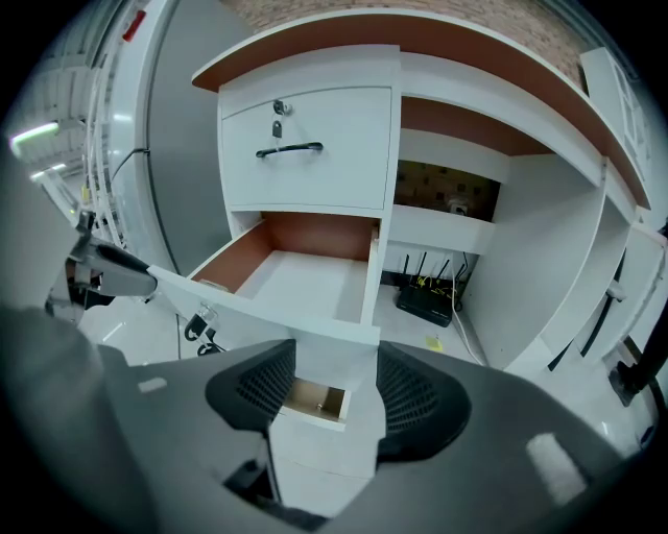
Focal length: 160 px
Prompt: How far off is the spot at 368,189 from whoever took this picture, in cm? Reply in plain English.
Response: In this image, the depth of the spot at 368,189 is roughly 20.6 centimetres.

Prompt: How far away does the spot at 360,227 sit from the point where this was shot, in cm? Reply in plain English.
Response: The spot at 360,227 lies at roughly 33.7 centimetres from the camera.

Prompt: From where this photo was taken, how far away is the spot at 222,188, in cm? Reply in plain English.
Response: The range from the camera to the spot at 222,188 is 26.0 centimetres.

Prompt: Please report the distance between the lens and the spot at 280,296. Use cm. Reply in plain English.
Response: The estimated depth of the spot at 280,296 from the camera is 24.9 centimetres.

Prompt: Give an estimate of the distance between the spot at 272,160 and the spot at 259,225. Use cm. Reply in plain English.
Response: As the crow flies, the spot at 272,160 to the spot at 259,225 is 17.4 centimetres.

